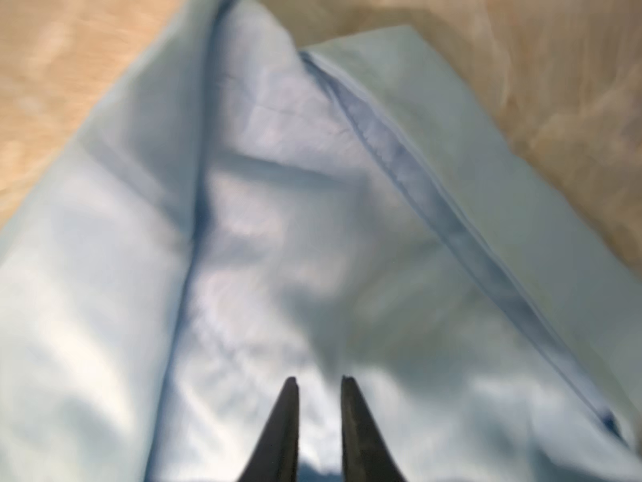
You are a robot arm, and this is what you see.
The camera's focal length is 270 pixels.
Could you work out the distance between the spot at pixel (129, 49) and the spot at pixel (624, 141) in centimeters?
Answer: Roughly 19.9 centimetres in a straight line.
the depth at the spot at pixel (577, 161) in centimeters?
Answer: The depth is 10.0 centimetres.
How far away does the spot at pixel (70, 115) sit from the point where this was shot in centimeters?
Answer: The camera is 12.6 centimetres from the spot at pixel (70, 115).
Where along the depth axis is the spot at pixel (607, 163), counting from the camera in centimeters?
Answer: I'd estimate 9.9 centimetres.
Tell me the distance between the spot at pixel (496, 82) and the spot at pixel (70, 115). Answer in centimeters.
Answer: Straight line: 18.5 centimetres.
